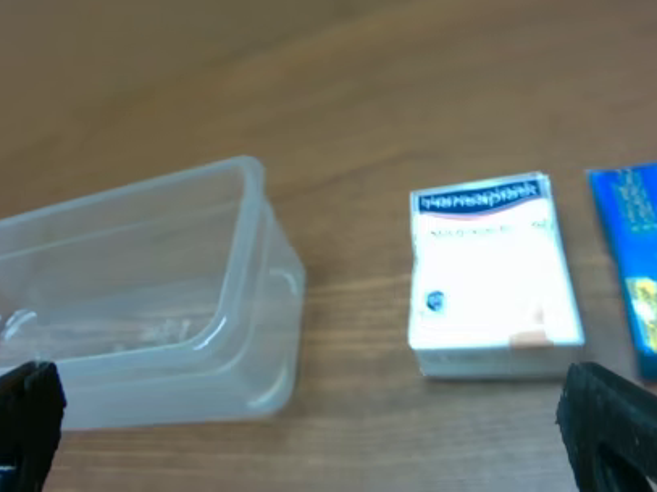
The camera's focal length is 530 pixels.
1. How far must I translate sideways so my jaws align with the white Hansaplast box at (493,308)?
Right: 3.7 in
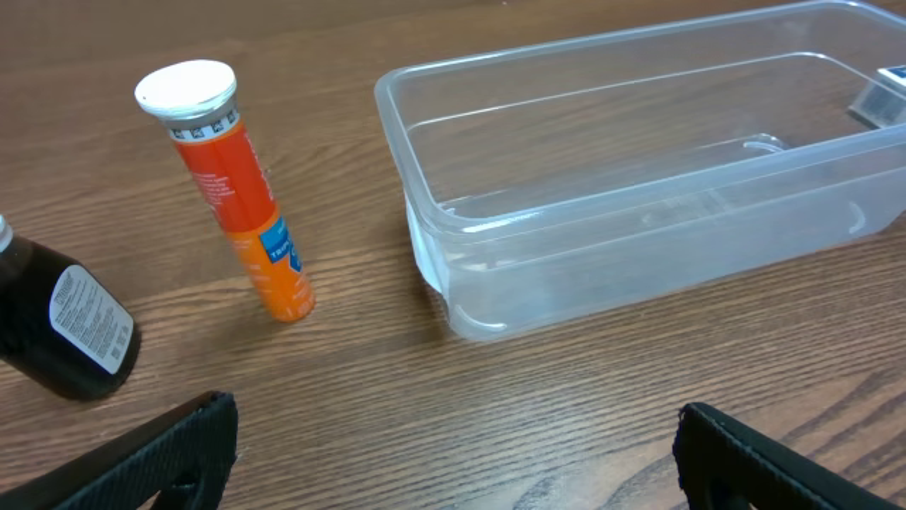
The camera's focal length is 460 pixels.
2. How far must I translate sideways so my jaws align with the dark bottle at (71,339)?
Left: 6.8 in
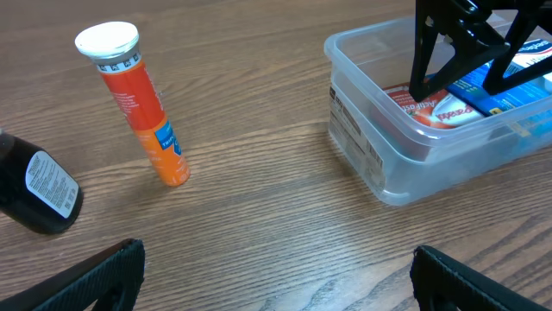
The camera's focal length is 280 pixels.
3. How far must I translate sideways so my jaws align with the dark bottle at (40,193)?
Left: 6.8 in
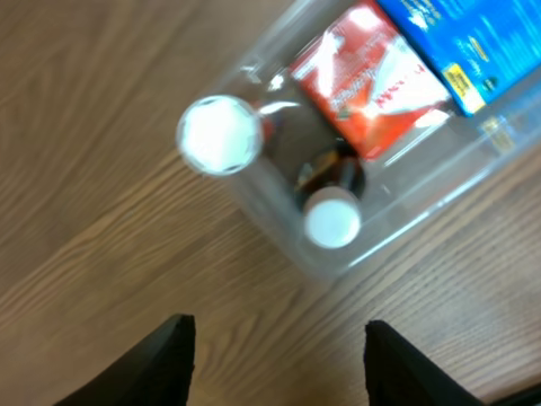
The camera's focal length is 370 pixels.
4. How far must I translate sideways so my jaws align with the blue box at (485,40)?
Right: 5.2 in
